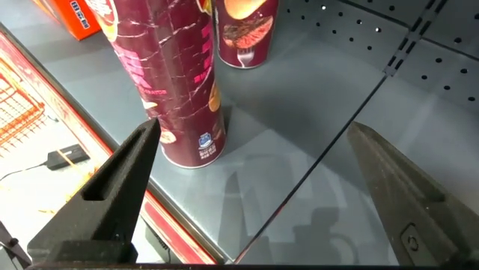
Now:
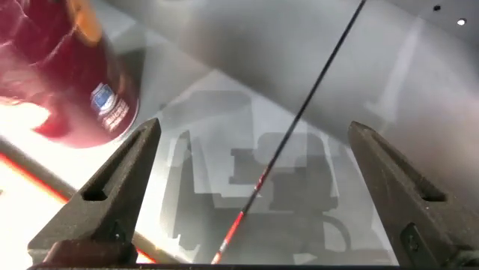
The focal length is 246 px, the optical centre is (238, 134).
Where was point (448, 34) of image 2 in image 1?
[464, 107]
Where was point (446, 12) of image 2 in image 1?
[456, 91]
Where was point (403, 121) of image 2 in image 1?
hidden
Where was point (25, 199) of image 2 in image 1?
hidden
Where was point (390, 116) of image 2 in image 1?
hidden
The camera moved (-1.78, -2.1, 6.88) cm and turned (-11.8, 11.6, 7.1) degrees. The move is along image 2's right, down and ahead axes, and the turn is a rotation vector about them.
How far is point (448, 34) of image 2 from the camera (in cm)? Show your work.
Same point in image 1: (464, 107)
Lens distortion: small
Corrected for the turn = (464, 107) rotated by (11.8, -11.6, -7.1) degrees = (387, 39)
Parallax in x = 387 - 448 = -61 px
Pixels from centre = 387 - 238 = 149 px
Depth = (focal length · move right - pixels from centre · move ahead) / parallax = (246 · (-1.78) - 149 · 6.88) / (-61) = (-437.88 - 1025.12) / (-61) = -1463 / (-61) = 24.0 cm
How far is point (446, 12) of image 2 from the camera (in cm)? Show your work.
Same point in image 1: (456, 91)
Lens distortion: small
Corrected for the turn = (456, 91) rotated by (11.8, -11.6, -7.1) degrees = (381, 24)
Parallax in x = 381 - 446 = -65 px
Pixels from centre = 381 - 238 = 143 px
Depth = (focal length · move right - pixels from centre · move ahead) / parallax = (246 · (-1.78) - 143 · 6.88) / (-65) = (-437.88 - 983.84) / (-65) = -1421.72 / (-65) = 21.9 cm
